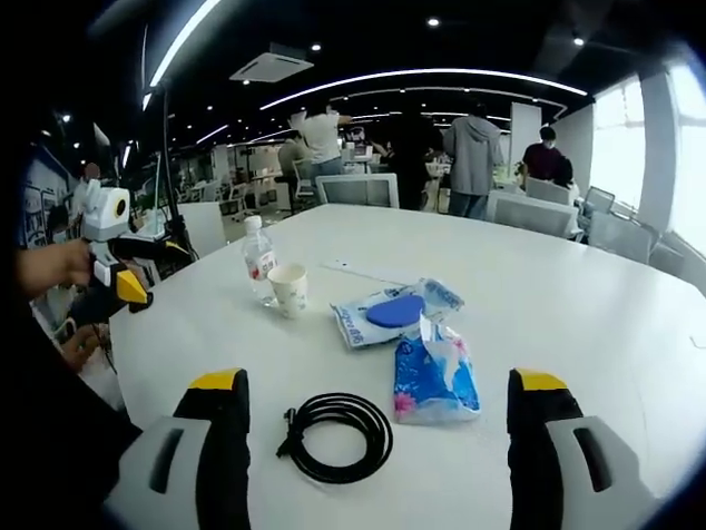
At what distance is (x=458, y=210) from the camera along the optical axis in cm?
191.6

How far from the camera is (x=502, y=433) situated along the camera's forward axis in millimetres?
188

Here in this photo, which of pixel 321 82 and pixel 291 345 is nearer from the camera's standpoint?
pixel 291 345

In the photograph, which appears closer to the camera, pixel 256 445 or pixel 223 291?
pixel 256 445

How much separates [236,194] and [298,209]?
1.809 metres

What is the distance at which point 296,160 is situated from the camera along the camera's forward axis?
2.942 metres

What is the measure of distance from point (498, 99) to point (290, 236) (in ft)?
18.509

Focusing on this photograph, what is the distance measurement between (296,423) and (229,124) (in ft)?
20.702

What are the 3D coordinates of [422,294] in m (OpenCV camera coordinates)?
(0.133, 0.057, 0.437)

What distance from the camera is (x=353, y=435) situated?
0.224m

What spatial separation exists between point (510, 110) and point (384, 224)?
5318mm

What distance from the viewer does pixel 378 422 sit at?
22.6cm

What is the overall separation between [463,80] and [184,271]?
17.396 ft

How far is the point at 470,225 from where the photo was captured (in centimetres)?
85.8

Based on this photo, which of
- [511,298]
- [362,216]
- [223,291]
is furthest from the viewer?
[362,216]

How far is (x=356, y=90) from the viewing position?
4162 mm

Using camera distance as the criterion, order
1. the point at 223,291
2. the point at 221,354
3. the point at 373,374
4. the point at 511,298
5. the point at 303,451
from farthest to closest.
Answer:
the point at 223,291
the point at 511,298
the point at 221,354
the point at 373,374
the point at 303,451

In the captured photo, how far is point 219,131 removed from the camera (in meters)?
4.560

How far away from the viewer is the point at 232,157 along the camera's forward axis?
4.806 metres

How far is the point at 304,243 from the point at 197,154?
573.4 cm

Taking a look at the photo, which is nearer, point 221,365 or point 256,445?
point 256,445

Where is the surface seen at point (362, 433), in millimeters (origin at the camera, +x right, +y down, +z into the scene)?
(7, 197, 226)

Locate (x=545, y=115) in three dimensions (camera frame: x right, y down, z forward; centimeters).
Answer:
(400.9, -329.0, 300.1)
